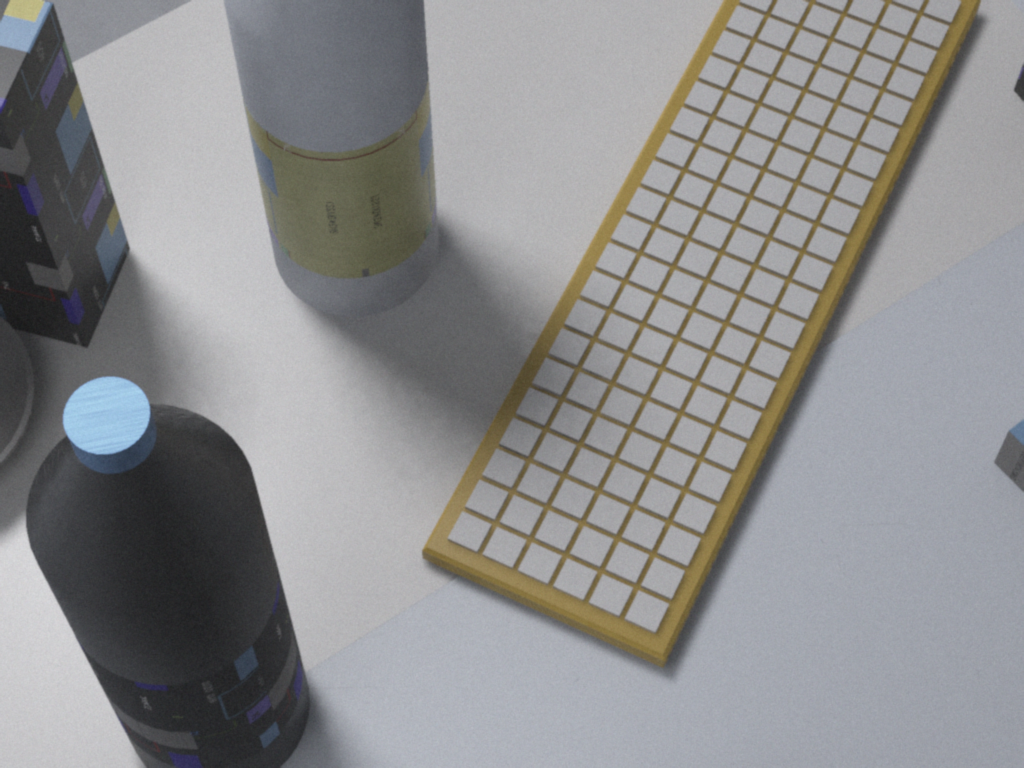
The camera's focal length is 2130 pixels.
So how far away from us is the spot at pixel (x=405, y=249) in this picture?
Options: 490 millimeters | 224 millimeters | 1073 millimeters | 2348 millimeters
1073 millimeters
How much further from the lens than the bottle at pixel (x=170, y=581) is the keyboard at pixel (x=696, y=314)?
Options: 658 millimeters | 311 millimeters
311 millimeters
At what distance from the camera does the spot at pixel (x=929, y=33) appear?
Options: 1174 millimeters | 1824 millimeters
1174 millimeters
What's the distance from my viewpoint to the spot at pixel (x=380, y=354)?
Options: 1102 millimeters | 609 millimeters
1102 millimeters
